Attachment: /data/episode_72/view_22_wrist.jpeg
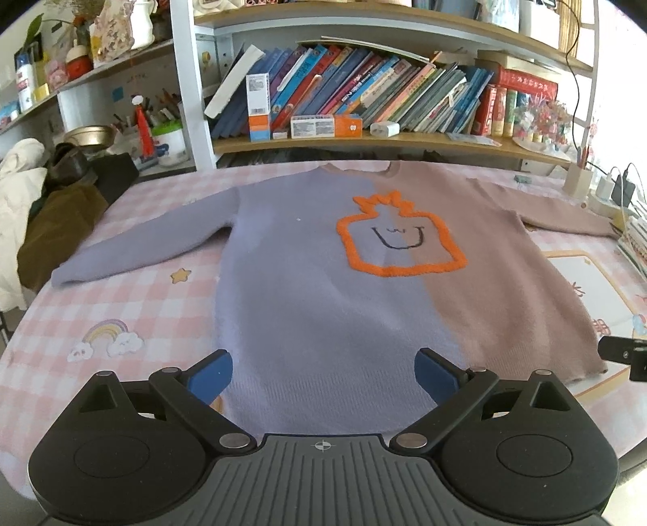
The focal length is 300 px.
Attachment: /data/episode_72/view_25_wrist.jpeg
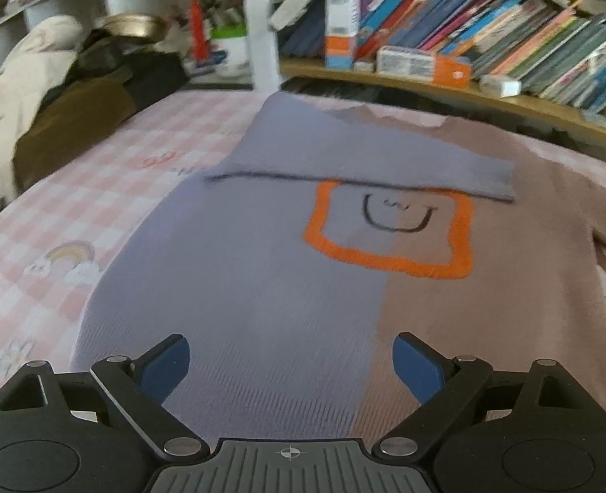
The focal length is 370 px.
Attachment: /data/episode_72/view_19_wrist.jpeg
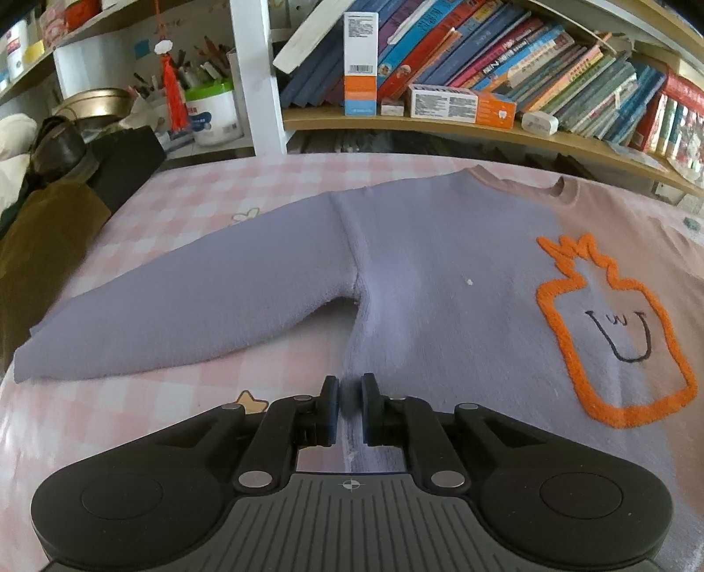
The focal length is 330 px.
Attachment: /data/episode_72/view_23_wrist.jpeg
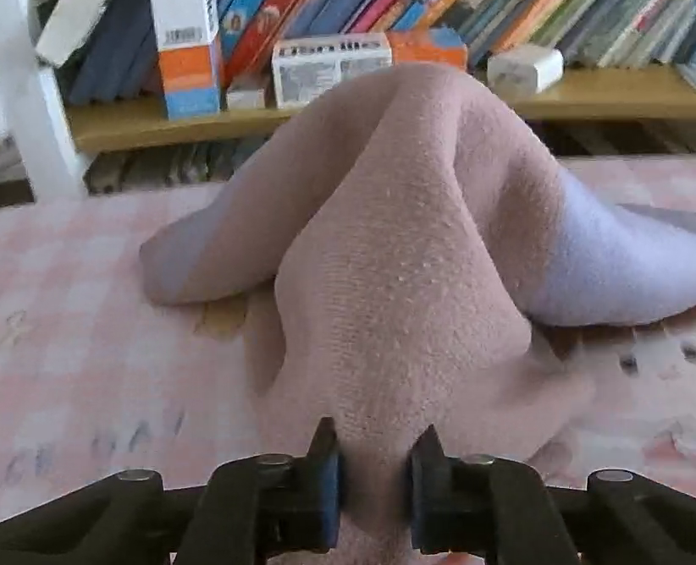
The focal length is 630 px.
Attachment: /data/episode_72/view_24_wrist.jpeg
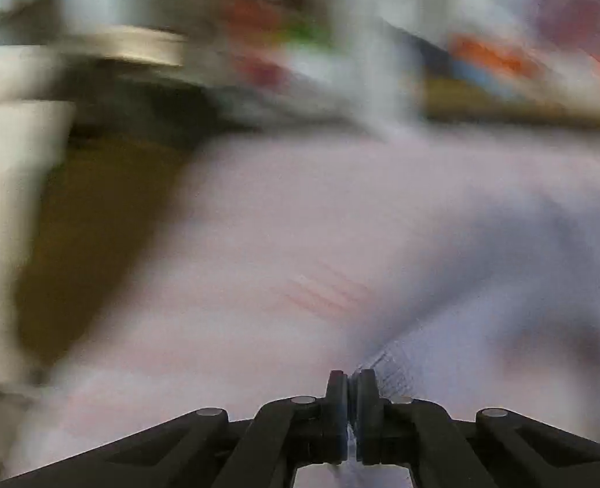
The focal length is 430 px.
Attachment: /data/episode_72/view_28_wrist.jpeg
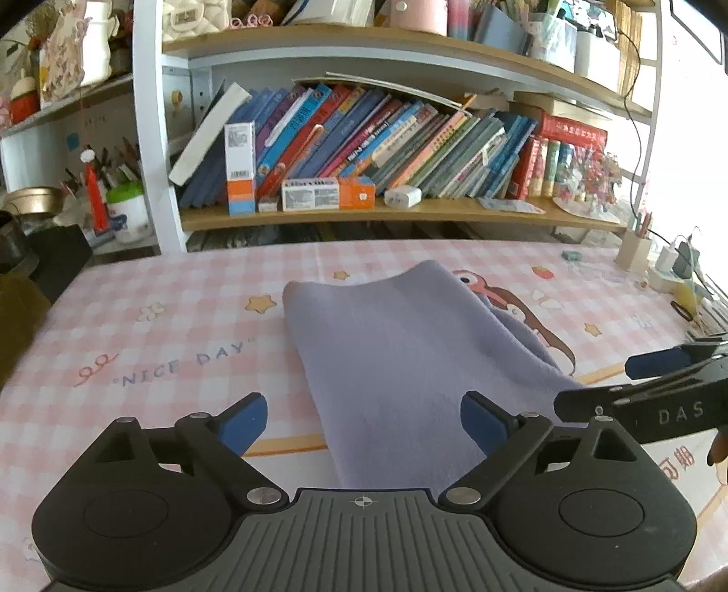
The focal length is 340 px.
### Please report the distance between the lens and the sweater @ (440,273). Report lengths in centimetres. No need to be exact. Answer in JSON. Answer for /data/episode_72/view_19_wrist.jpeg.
{"value_cm": 22}

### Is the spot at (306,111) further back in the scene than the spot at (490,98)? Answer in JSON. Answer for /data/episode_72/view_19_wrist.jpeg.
{"value": true}

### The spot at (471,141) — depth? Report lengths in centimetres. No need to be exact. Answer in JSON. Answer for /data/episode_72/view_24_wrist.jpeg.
{"value_cm": 47}

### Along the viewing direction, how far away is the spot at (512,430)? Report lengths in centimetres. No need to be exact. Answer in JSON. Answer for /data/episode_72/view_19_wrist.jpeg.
{"value_cm": 8}

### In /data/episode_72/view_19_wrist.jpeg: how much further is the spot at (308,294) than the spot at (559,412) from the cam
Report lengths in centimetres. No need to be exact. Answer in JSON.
{"value_cm": 6}

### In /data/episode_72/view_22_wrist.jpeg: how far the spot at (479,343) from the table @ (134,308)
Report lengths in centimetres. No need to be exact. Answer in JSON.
{"value_cm": 34}

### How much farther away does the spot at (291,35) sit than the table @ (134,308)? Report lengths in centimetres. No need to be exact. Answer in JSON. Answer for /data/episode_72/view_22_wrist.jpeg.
{"value_cm": 32}

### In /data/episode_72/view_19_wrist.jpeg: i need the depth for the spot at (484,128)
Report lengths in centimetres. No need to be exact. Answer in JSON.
{"value_cm": 37}

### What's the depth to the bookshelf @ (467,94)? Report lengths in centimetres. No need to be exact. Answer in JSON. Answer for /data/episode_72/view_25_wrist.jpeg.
{"value_cm": 49}

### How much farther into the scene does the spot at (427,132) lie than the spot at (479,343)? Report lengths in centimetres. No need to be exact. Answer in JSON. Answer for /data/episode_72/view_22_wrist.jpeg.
{"value_cm": 39}

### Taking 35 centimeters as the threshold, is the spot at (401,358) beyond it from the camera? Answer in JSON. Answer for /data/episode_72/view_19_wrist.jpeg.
{"value": false}

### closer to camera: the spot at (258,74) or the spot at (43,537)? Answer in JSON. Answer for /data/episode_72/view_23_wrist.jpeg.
{"value": "spot at (43,537)"}

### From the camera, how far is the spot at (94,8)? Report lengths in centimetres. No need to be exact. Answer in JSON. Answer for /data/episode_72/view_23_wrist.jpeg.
{"value_cm": 38}

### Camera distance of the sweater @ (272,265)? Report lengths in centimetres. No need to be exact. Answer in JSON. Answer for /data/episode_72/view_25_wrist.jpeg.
{"value_cm": 27}

